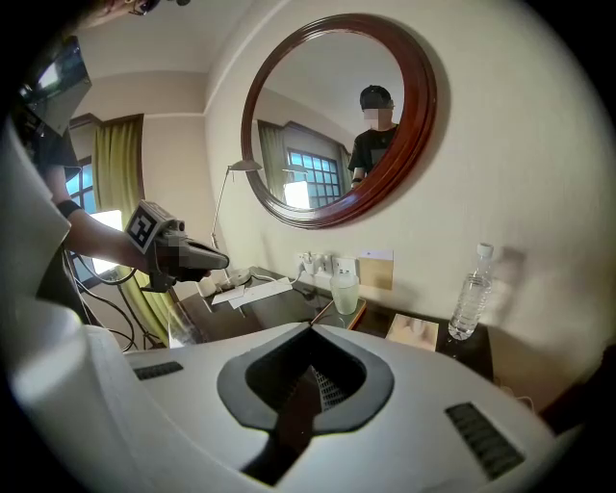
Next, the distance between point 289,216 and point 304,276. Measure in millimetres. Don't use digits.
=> two hundred sixty-seven millimetres
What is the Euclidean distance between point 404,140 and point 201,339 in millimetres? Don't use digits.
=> seven hundred sixty-seven millimetres
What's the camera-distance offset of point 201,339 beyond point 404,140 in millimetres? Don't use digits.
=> one hundred thirty millimetres
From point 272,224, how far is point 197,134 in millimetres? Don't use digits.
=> one thousand three hundred thirty-three millimetres
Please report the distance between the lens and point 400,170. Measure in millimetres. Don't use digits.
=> two hundred sixty millimetres
